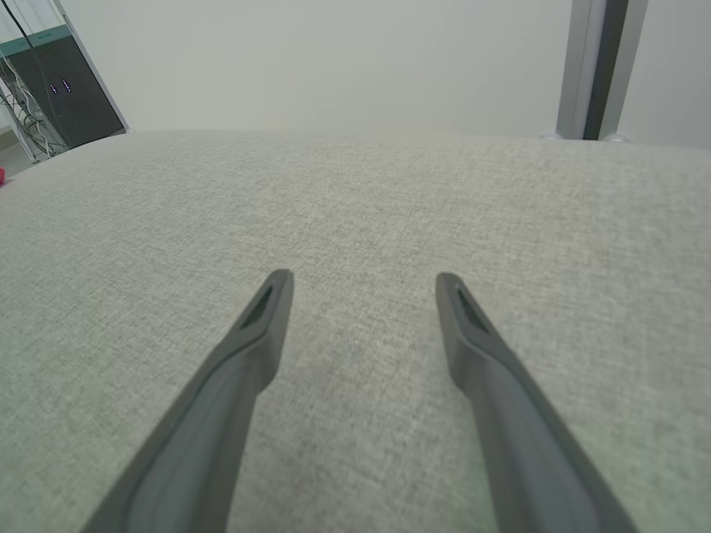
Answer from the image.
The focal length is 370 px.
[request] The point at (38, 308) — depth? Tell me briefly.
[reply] Roughly 17.3 cm from the viewpoint.
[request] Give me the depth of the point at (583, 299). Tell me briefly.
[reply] That's 11.3 cm.
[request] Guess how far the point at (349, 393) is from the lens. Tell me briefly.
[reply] Maybe 10.4 cm.
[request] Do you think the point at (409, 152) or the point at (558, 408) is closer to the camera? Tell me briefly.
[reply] It's the point at (558, 408).
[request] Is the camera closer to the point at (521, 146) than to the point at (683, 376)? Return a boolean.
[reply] false
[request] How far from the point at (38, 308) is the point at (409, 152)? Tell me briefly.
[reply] 21.5 cm or so.
